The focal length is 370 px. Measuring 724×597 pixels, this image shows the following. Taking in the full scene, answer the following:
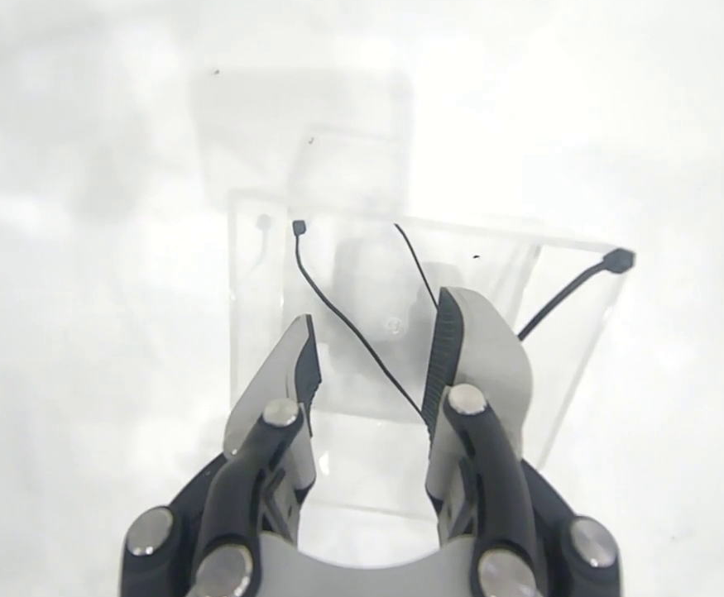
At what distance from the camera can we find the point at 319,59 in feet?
0.368

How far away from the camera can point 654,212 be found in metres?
0.119

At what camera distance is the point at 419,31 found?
10.8 cm

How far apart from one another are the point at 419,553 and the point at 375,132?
0.626 ft

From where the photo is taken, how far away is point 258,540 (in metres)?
0.062

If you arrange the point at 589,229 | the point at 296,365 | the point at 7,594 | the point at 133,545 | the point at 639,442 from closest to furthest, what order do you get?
the point at 133,545 → the point at 296,365 → the point at 589,229 → the point at 639,442 → the point at 7,594

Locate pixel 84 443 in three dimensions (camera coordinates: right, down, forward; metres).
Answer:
(-0.125, 0.066, 0.166)

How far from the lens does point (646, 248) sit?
12.3 centimetres

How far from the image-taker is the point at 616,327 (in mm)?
132

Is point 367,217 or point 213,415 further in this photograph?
point 213,415

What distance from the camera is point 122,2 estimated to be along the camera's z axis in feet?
0.363

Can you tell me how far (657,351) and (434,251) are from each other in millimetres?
92

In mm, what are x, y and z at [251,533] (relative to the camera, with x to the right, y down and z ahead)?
(-19, 41, 61)

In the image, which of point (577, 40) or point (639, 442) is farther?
point (639, 442)

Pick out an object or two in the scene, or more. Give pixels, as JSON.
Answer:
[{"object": "clear box", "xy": [577, 339]}]

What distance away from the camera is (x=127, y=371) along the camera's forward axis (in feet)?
0.498

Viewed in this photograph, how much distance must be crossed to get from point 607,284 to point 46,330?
212mm
